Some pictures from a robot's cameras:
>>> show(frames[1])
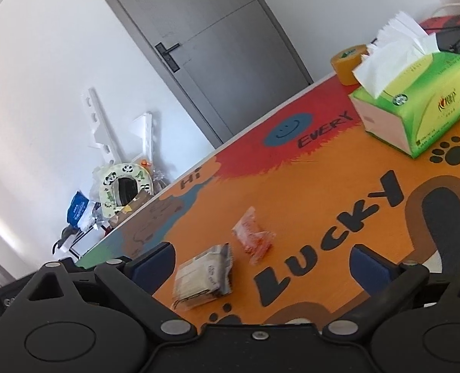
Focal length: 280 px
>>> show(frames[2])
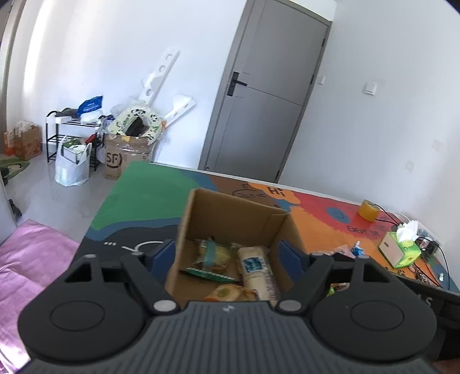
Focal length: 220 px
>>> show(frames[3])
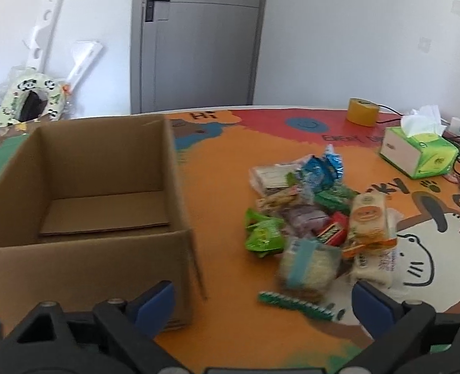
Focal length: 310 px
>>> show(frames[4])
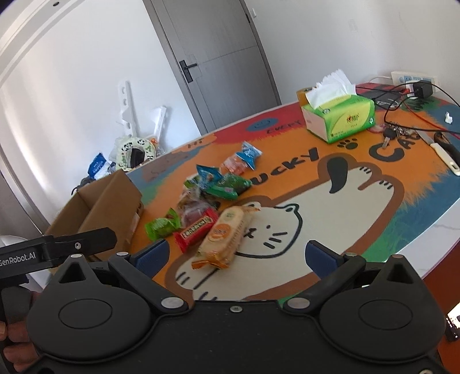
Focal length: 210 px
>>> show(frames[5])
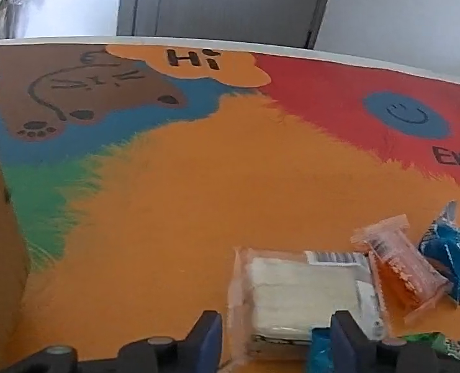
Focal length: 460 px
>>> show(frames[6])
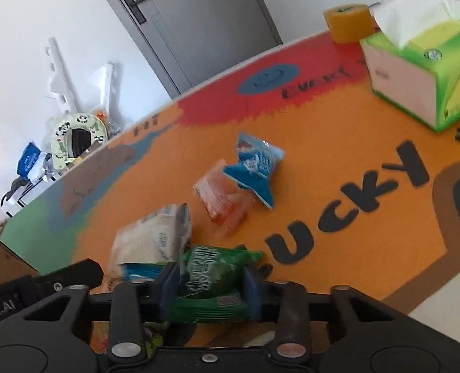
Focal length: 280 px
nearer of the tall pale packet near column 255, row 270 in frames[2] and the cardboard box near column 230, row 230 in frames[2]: the tall pale packet
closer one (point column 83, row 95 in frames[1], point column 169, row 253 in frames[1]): point column 169, row 253 in frames[1]
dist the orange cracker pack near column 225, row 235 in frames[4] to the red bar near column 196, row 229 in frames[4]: 6 centimetres
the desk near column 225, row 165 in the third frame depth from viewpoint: 43 centimetres
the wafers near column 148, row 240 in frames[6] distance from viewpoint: 19 centimetres
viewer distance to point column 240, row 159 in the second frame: 203 centimetres
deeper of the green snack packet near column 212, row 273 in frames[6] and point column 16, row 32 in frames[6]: point column 16, row 32 in frames[6]
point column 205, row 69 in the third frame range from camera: 191 centimetres
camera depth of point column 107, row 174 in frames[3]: 33 centimetres
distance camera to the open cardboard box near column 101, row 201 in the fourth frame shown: 28 centimetres
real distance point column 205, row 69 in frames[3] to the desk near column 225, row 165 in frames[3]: 166 centimetres
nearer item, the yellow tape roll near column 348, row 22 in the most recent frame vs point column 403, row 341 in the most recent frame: point column 403, row 341 in the most recent frame
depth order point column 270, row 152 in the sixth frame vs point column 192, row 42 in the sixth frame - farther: point column 192, row 42 in the sixth frame
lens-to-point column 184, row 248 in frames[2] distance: 31 centimetres
